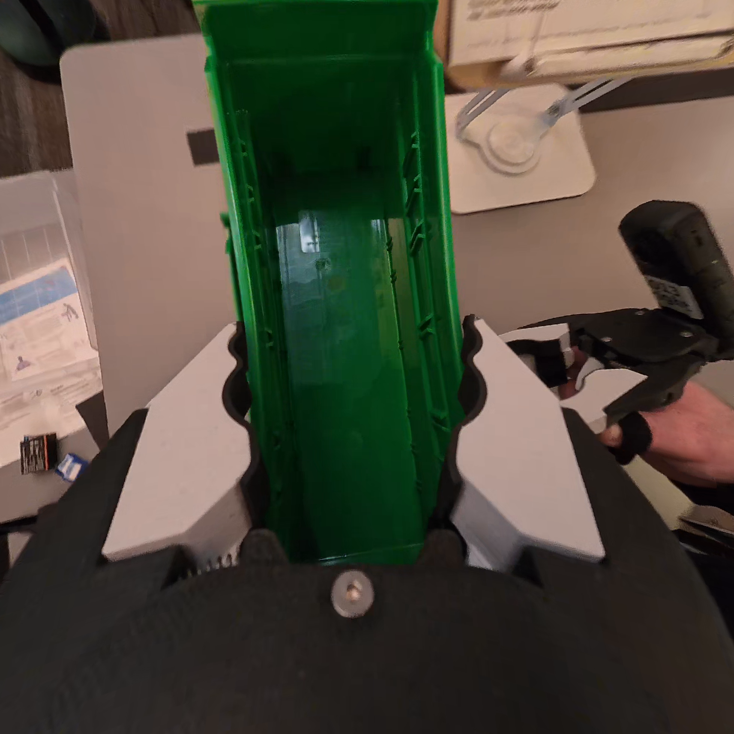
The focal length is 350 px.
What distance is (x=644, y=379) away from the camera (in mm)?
220

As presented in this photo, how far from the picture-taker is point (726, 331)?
0.759 feet

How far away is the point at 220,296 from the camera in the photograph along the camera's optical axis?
1.355 feet

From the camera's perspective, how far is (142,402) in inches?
15.47

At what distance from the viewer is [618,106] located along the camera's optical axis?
1.641ft

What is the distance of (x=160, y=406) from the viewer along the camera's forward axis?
8.6 cm

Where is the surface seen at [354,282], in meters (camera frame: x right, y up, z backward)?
(-0.009, 0.057, -0.226)

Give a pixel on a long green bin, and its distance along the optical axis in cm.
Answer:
(335, 121), 19.7 cm

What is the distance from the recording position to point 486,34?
0.273m

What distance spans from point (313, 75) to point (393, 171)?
6.6 centimetres

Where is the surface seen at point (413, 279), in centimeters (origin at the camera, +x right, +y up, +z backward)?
(2.5, 5.0, -19.2)

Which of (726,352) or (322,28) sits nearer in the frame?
(322,28)

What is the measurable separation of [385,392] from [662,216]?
0.193 meters

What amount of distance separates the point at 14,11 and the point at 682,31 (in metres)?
2.029

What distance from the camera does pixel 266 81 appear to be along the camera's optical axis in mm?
167

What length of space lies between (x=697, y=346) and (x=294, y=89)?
0.284 m

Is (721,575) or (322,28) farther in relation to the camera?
(721,575)

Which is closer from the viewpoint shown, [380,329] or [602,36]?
[380,329]

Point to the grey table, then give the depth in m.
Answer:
[144, 254], 0.406 m
